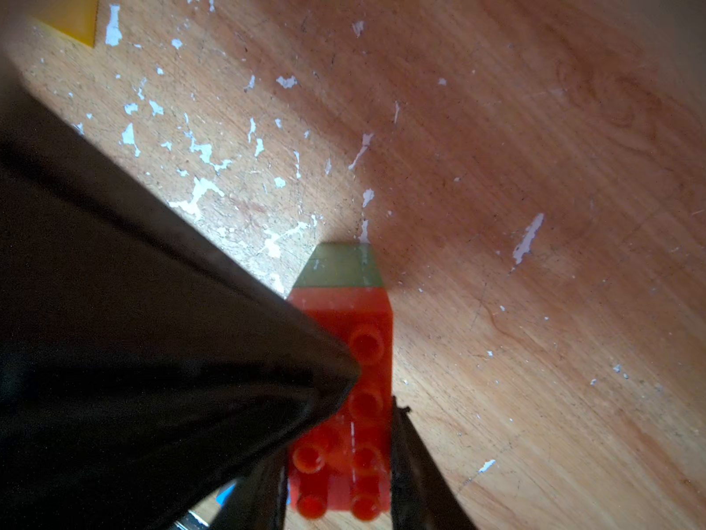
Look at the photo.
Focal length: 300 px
Operator: Depth to pixel [624, 475], please. Roughly is fine.
Robot: The camera sees pixel [624, 475] at a depth of 19 centimetres.
Operator: If you measured straight from pixel [402, 338] to pixel [624, 475] with a ruler, what would you get? Roughly is fine.
Robot: From pixel [402, 338] to pixel [624, 475] it is 16 centimetres.
Operator: How far is pixel [535, 301] from me, looking through this camera? Roughly is fine.
Robot: The distance from the camera to pixel [535, 301] is 17 centimetres.
Operator: What depth would a depth sensor at the camera report for pixel [657, 400]? Roughly is fine.
Robot: The photo places pixel [657, 400] at a depth of 18 centimetres.
Operator: Depth order question: does pixel [318, 74] come after pixel [402, 338] going away from the camera?
Robot: No.
Operator: Looking at this photo, what's the depth of pixel [11, 64]? Roughly is fine.
Robot: Along the camera's viewing axis, pixel [11, 64] is 16 centimetres out.
